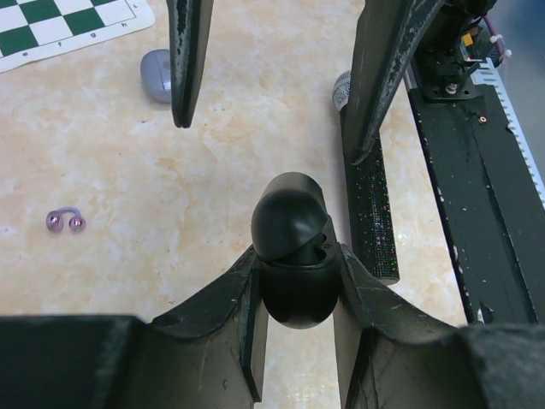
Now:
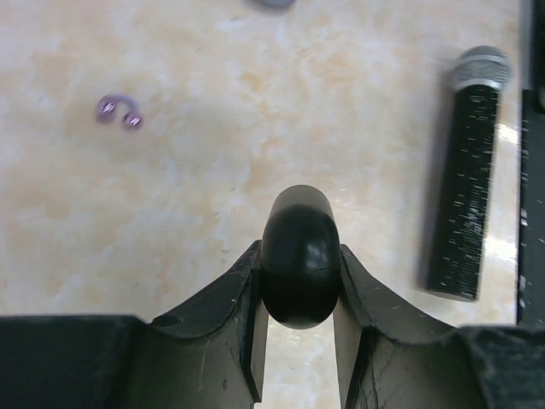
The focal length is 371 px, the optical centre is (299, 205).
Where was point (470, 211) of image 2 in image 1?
[371, 205]
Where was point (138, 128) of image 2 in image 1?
[83, 228]
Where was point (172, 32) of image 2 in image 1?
[97, 148]
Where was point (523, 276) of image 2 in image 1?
[454, 246]
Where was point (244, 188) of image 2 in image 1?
[177, 247]
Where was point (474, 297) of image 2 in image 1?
[398, 277]
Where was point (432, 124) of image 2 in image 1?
[331, 145]
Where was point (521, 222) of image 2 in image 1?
[439, 199]
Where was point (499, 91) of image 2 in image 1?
hidden
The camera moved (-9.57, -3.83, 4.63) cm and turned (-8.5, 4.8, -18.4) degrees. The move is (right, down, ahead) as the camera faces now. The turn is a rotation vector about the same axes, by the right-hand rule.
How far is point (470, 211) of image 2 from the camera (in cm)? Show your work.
In image 1: (371, 205)
Lens distortion: small
With the camera's turn undone = (371, 205) rotated by (8.5, -4.8, 18.4) degrees = (345, 169)
Disparity in x = 345 - 470 = -125 px
Pixels from centre = 345 - 299 = 46 px
Depth = (focal length · move right - pixels from centre · move ahead) / disparity = (371 · (-9.57) - 46 · 4.63) / (-125) = (-3550.47 - 212.98) / (-125) = -3763.45 / (-125) = 30.1 cm
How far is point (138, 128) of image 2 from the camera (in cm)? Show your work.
In image 1: (83, 228)
Lens distortion: small
With the camera's turn undone = (83, 228) rotated by (8.5, -4.8, 18.4) degrees = (49, 94)
Disparity in x = 49 - 138 = -89 px
Pixels from centre = 49 - 299 = -250 px
Depth = (focal length · move right - pixels from centre · move ahead) / disparity = (371 · (-9.57) - (-250) · 4.63) / (-89) = (-3550.47 - (-1157.5)) / (-89) = -2392.97 / (-89) = 26.9 cm
